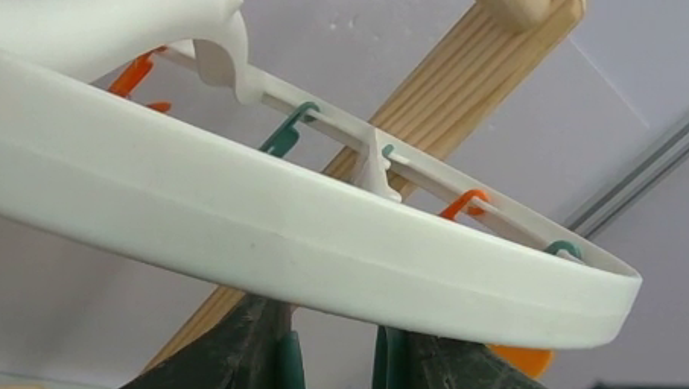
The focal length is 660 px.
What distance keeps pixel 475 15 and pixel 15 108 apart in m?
0.305

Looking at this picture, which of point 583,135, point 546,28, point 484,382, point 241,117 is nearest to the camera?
point 484,382

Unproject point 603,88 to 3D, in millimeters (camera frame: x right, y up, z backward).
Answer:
(266, 108, -674)

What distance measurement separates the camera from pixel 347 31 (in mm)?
530

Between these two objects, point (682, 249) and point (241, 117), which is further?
point (682, 249)

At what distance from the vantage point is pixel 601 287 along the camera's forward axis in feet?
0.388

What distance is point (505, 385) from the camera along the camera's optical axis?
85 millimetres

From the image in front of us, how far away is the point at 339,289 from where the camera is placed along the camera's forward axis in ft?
0.302

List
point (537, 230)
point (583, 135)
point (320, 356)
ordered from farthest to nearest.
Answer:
1. point (320, 356)
2. point (583, 135)
3. point (537, 230)

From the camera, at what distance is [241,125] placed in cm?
55.1

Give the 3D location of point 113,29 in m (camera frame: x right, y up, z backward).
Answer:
(-0.061, 0.043, -0.174)

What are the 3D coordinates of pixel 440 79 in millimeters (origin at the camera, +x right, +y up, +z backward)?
(51, 61, -353)

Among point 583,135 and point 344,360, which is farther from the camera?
point 344,360

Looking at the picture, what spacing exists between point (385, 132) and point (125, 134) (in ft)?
0.900

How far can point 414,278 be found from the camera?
0.312 ft

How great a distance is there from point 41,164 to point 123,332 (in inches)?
25.10

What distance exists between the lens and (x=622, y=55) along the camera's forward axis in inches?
25.64

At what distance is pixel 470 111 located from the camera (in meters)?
0.344

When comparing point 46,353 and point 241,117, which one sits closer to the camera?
point 241,117

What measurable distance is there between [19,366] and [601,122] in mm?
654

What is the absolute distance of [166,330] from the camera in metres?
0.692

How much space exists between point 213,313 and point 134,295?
0.796ft

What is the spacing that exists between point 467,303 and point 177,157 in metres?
0.049
